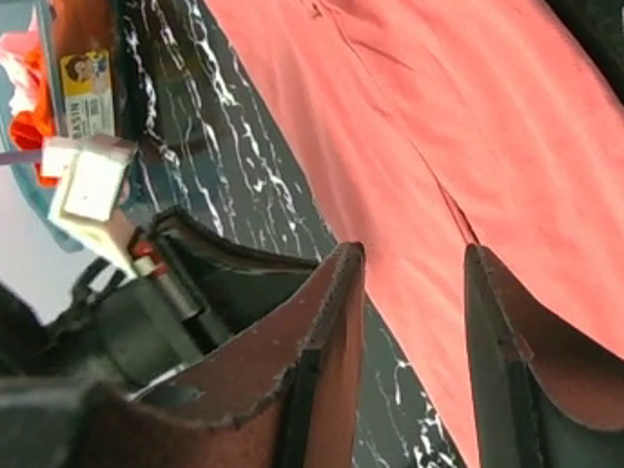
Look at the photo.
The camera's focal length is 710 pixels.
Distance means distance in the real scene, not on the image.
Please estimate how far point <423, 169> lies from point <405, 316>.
About 108 millimetres
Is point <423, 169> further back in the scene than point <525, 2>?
Yep
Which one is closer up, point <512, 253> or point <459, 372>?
Point <512, 253>
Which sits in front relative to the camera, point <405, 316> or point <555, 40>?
Point <555, 40>
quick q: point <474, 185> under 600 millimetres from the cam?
Yep
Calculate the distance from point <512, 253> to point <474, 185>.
About 41 millimetres
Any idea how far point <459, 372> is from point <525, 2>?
About 234 millimetres
